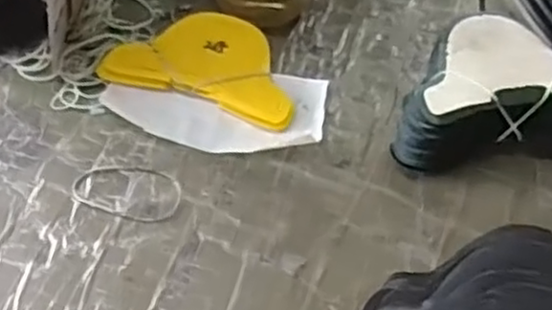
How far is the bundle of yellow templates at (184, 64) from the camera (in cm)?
53.3
